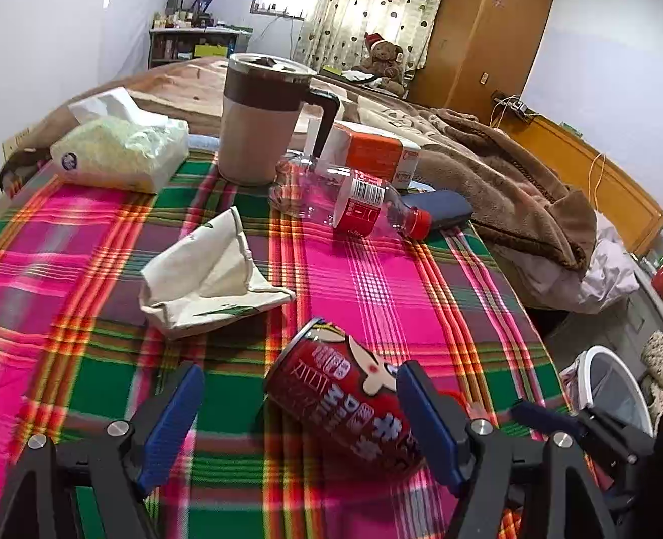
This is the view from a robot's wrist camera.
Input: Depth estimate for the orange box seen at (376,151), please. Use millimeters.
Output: It's 342 mm away.
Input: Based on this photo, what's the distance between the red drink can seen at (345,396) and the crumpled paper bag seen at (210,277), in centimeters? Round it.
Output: 11 cm or so.
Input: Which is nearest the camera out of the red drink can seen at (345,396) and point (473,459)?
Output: Point (473,459), by the look of it.
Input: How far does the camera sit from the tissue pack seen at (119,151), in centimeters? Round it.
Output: I'd estimate 22 cm.
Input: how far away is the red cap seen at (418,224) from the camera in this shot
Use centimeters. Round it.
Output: Maybe 29 cm.
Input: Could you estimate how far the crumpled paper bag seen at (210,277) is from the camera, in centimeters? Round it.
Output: I'd estimate 18 cm.
